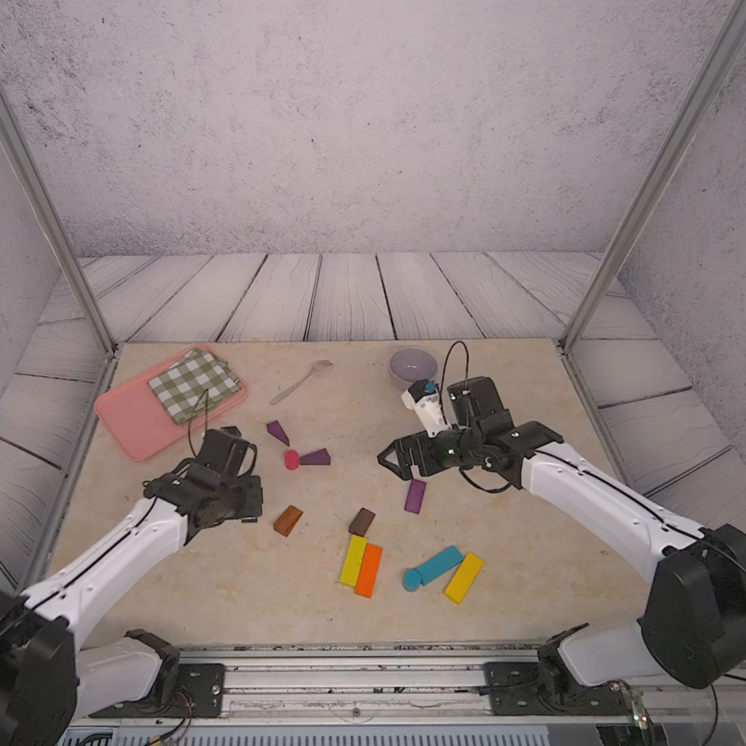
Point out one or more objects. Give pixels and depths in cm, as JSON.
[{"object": "purple block", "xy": [417, 490], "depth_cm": 95.9}, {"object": "orange long block", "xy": [367, 578], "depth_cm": 85.6}, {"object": "dark brown block", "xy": [363, 518], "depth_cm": 92.9}, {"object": "pink plastic tray", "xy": [194, 386], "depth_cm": 113.9}, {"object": "green checkered cloth", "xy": [198, 378], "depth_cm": 115.8}, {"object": "yellow long block", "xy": [463, 578], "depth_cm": 85.0}]
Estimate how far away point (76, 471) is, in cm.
102.8
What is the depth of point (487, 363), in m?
1.20
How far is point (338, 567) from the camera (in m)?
0.87
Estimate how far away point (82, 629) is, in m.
0.44
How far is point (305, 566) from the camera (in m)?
0.88
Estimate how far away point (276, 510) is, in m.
0.94
